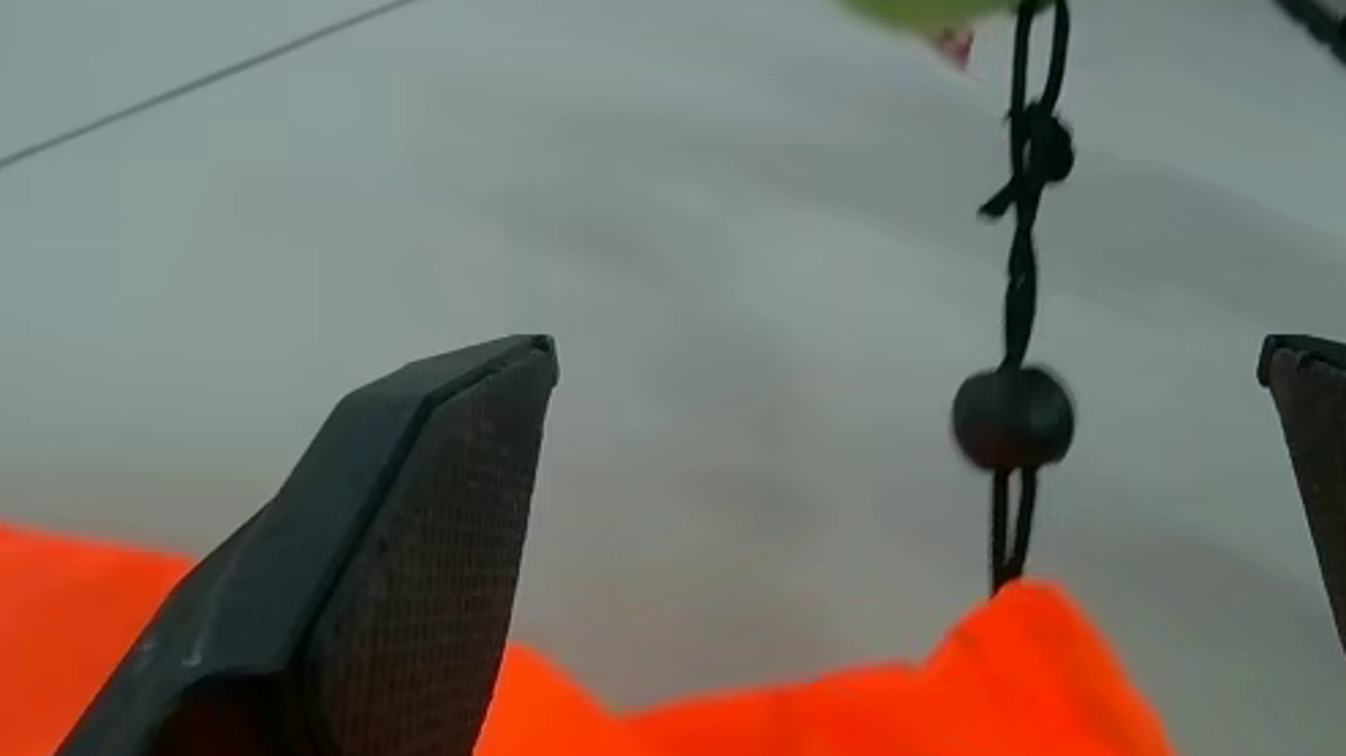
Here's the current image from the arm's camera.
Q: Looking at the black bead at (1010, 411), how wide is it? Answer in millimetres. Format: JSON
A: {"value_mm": 16}
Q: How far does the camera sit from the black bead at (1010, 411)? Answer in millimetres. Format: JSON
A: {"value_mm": 142}
